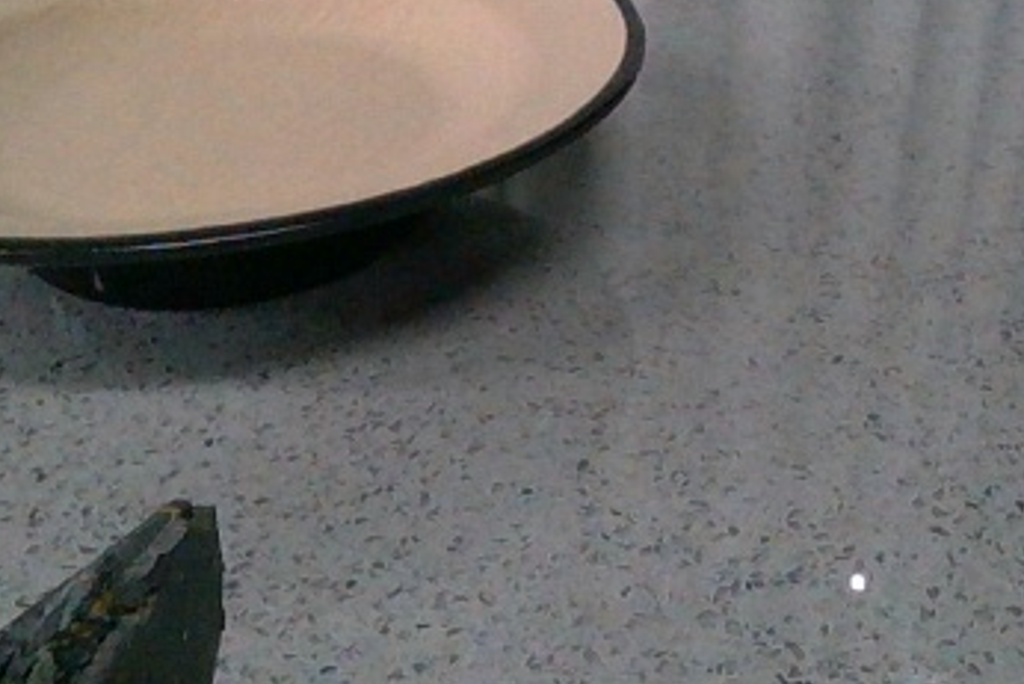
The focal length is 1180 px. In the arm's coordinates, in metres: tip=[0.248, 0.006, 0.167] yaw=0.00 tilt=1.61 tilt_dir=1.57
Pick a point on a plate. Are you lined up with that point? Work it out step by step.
Plate: at (173, 90)
Spot straight below the gripper: below the image
Offset right in the image ≈ -0.129 m
Offset up in the image ≈ 0.255 m
Image right, in the arm's axes = (cos(yaw), sin(yaw)) = (cos(0.00), sin(0.00)) = (1.000, 0.000)
Image up, in the arm's axes = (-sin(yaw), cos(yaw)) = (0.000, 1.000)
Move = offset right × image right + offset up × image up = -0.129 × (1.000, 0.000) + 0.255 × (0.000, 1.000) = (-0.129, 0.255) m
New position = tip + move = (0.248, 0.006) + (-0.129, 0.255) = (0.119, 0.261) m
Length of the move = √((-0.129)² + 0.255²) = 0.286 m
Lined up (within 0.02 m)? 0.286 ≥ 0.02, so no
